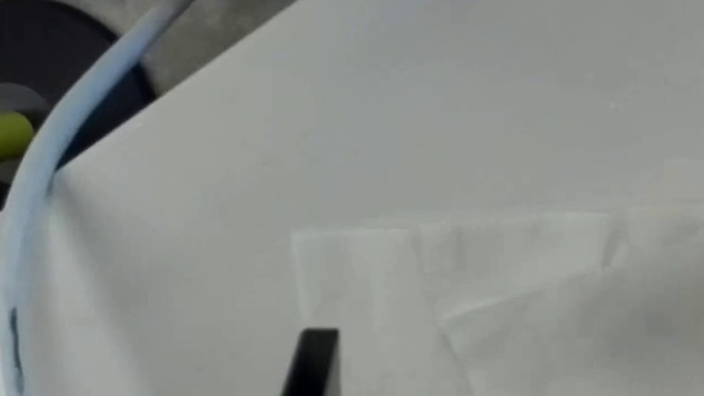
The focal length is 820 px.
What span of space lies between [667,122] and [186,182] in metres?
0.139

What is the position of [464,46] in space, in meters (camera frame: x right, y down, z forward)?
(0.031, -0.042, 0.227)

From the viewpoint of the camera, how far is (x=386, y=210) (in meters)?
0.239

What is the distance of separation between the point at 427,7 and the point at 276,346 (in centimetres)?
11.1

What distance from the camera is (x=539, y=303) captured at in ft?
0.774

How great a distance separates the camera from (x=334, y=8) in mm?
232

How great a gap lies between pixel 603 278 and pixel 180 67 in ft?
2.980

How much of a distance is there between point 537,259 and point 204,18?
892mm

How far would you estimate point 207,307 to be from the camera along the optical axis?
25.4cm

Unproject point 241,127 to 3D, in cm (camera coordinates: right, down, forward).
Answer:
(-3.2, -2.0, 24.2)

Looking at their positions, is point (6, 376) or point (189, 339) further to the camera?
point (189, 339)

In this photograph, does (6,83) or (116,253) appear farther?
(6,83)

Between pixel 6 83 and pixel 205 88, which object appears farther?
pixel 6 83

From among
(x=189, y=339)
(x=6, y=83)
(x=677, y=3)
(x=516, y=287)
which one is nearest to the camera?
(x=677, y=3)

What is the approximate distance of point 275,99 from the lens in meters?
0.239

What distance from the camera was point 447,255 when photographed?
0.781 ft

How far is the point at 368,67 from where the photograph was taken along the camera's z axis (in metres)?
0.233

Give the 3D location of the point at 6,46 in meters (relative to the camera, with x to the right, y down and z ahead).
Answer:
(-0.475, -0.207, 1.179)

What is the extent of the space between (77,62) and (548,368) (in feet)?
3.430

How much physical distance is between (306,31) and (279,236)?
6.0cm

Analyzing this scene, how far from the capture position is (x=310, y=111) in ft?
0.780

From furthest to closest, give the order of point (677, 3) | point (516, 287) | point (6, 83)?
point (6, 83) > point (516, 287) > point (677, 3)

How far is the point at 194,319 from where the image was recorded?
25.5 centimetres
